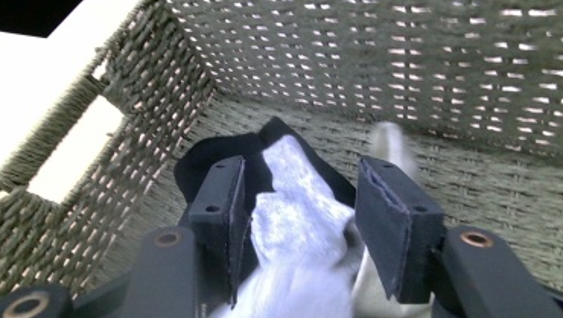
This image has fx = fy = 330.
Between the surface at (486, 76) and the surface at (513, 8), the one lying at greater depth is the surface at (486, 76).
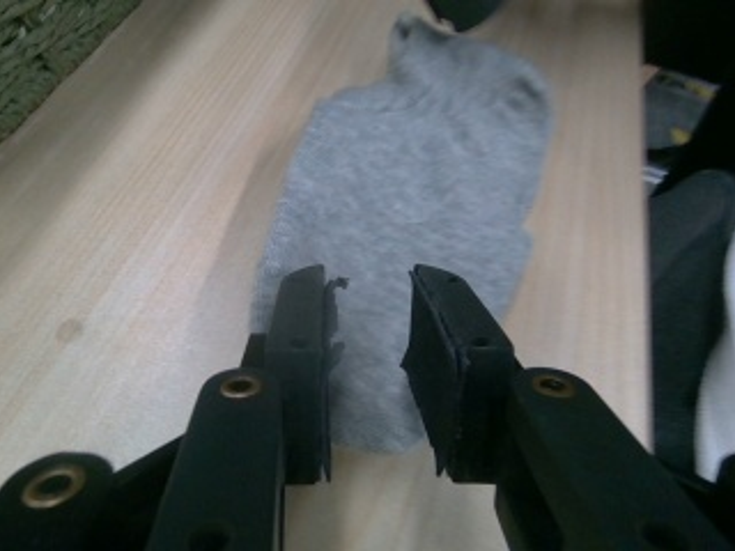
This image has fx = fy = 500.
Between the surface at (359, 340) and the sock at pixel (421, 173), the one lying at greater depth is the sock at pixel (421, 173).
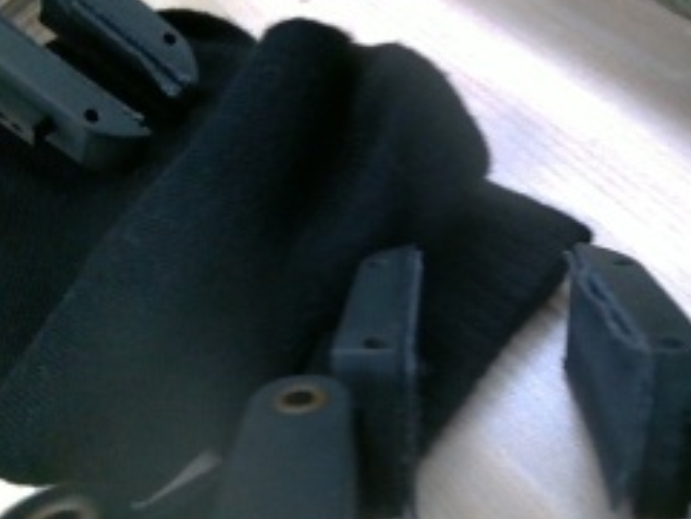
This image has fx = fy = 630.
Between the surface at (154, 413) and the surface at (329, 413), the one lying at greater depth is the surface at (154, 413).
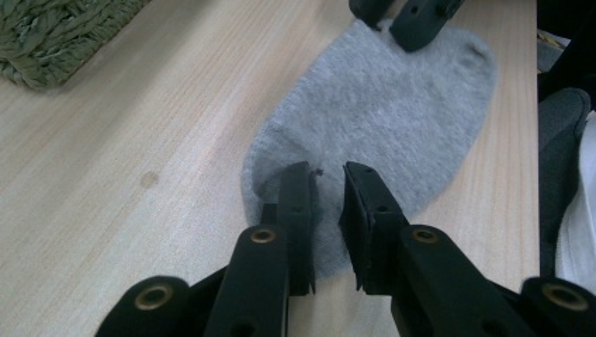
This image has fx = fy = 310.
Between the surface at (363, 298) and the surface at (198, 54), the one lying at greater depth is the surface at (198, 54).
